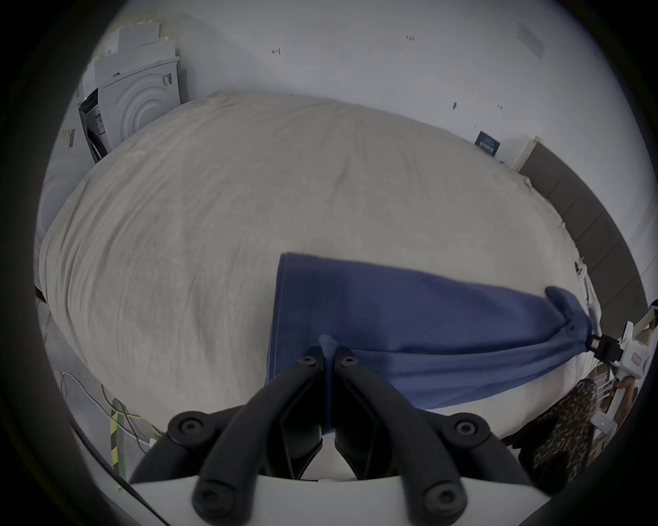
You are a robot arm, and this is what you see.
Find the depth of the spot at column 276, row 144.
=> 308 mm
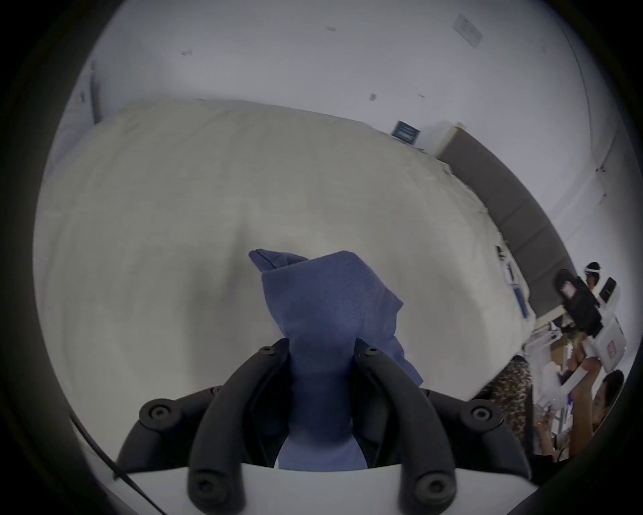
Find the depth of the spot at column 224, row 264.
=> 229 mm
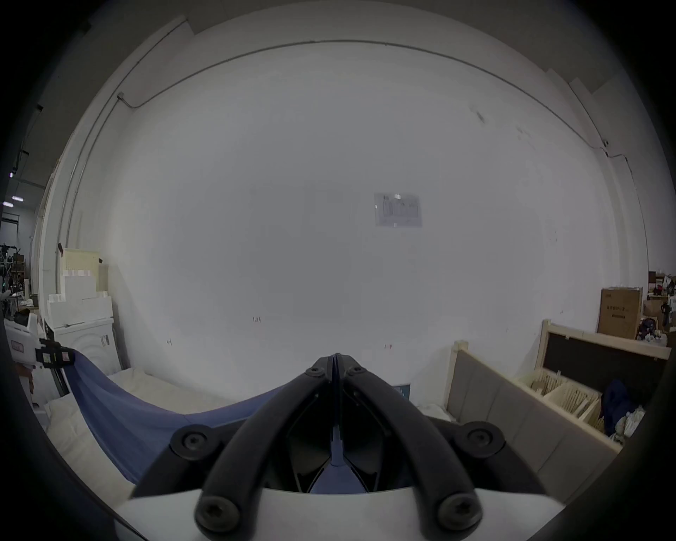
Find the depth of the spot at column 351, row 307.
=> 875 mm
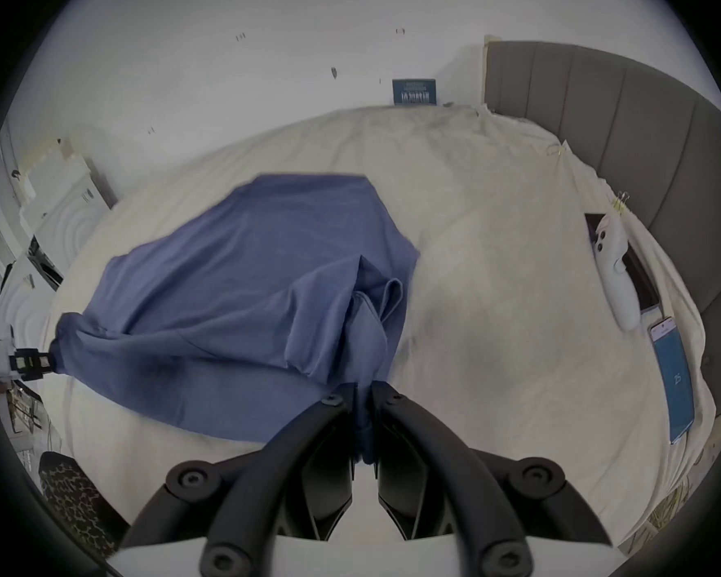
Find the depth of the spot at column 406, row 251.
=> 226 mm
